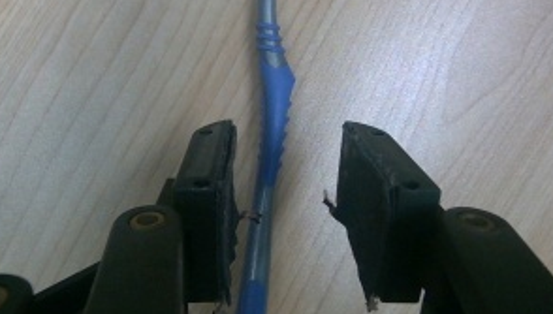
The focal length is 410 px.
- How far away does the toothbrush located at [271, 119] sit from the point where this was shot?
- About 13.0 centimetres.
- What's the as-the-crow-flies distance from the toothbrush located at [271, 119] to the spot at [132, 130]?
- About 4.6 centimetres.
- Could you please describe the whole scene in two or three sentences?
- A blue toothbrush handle lies on a pale surface with a wood-grain pattern. Two black gripper fingers, with worn and frayed inner faces, are open on either side of it.
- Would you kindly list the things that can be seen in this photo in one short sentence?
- There is a blue toothbrush, a pair of black gripper fingers and a wood-grain surface.
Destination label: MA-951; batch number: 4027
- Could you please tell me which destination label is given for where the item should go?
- The destination label is MA-951.
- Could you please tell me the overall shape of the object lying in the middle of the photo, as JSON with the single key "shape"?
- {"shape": "long and thin"}
